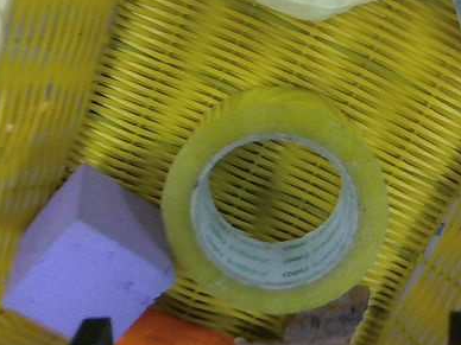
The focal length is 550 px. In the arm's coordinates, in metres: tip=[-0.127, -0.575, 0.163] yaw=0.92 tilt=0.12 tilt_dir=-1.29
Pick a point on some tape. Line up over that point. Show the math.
Tape: pixel (296, 275)
Going straight down, the gripper lands at: (278, 172)
Gap right in the picture ≈ 0.009 m
Gap up in the picture ≈ -0.047 m
Picture right, in the arm's axes = (cos(yaw), sin(yaw)) = (cos(0.92), sin(0.92)) = (0.606, 0.796)
Picture up, in the arm's axes = (-sin(yaw), cos(yaw)) = (-0.796, 0.606)
Move = gap right * picture right + gap up * picture up = 0.009 * (0.606, 0.796) + (-0.047) * (-0.796, 0.606) = (0.043, -0.021) m
Target = tip + move = (-0.127, -0.575) + (0.043, -0.021) = (-0.084, -0.596) m
Distance to move = sqrt(0.043^2 + (-0.021)^2) = 0.048 m
Lined up before moving (within 0.02 m)? 0.048 >= 0.02, so no
